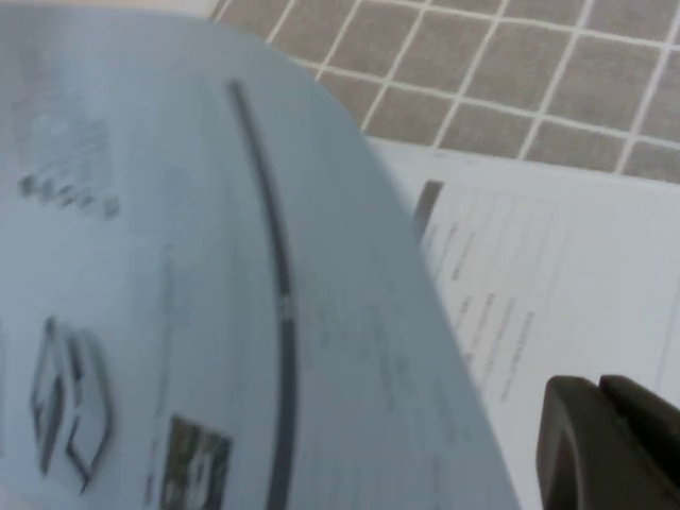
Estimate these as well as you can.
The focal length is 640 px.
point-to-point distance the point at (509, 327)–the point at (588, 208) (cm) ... 6.5
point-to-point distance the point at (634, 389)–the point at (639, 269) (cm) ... 16.6
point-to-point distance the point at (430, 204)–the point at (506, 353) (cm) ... 8.1
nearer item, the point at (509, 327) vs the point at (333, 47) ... point at (509, 327)
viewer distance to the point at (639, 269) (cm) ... 25.4
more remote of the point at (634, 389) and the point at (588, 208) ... point at (588, 208)
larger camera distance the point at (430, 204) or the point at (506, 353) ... point at (430, 204)
